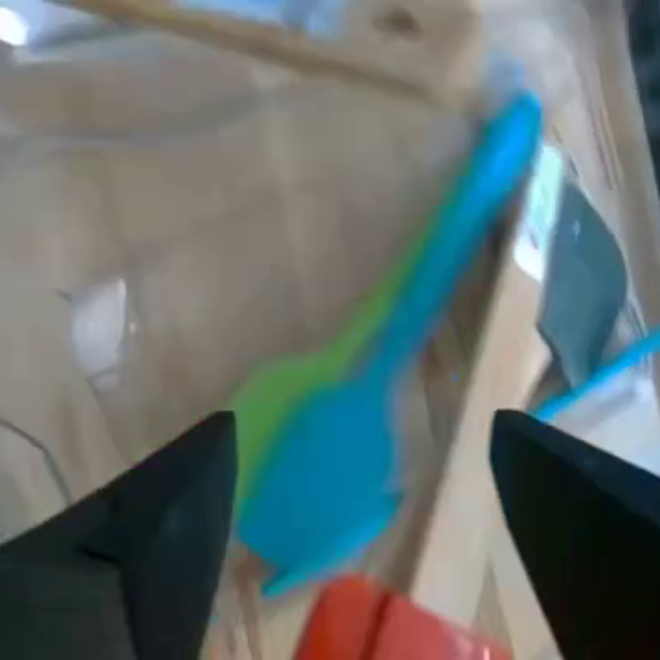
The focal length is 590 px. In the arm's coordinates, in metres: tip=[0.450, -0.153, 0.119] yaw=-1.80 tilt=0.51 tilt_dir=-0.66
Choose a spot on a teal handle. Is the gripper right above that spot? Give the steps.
Teal handle: at (492, 175)
Spot straight below the gripper: (273, 410)
Gap right in the picture ≈ 0.084 m
Gap up in the picture ≈ 0.093 m
Picture right, in the arm's axes = (cos(yaw), sin(yaw)) = (cos(-1.80), sin(-1.80)) = (-0.227, -0.974)
Picture up, in the arm's axes = (-sin(yaw), cos(yaw)) = (0.974, -0.227)
Move = gap right × picture right + gap up × picture up = 0.084 × (-0.227, -0.974) + 0.093 × (0.974, -0.227) = (0.072, -0.103) m
Goal = tip + move = (0.450, -0.153) + (0.072, -0.103) = (0.522, -0.256) m
Length of the move = √(0.072² + (-0.103)²) = 0.126 m
Lined up (within 0.02 m)? 0.126 ≥ 0.02, so no
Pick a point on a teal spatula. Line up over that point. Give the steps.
Teal spatula: at (319, 505)
Spot straight below the gripper: (273, 410)
Gap right in the picture ≈ 0.019 m
Gap up in the picture ≈ -0.036 m
Picture right, in the arm's axes = (cos(yaw), sin(yaw)) = (cos(-1.80), sin(-1.80)) = (-0.227, -0.974)
Picture up, in the arm's axes = (-sin(yaw), cos(yaw)) = (0.974, -0.227)
Move = gap right × picture right + gap up × picture up = 0.019 × (-0.227, -0.974) + (-0.036) × (0.974, -0.227) = (-0.039, -0.010) m
Goal = tip + move = (0.450, -0.153) + (-0.039, -0.010) = (0.411, -0.163) m
Length of the move = √((-0.039)² + (-0.010)²) = 0.040 m
Lined up to begin with (within 0.02 m)? 0.040 ≥ 0.02, so no
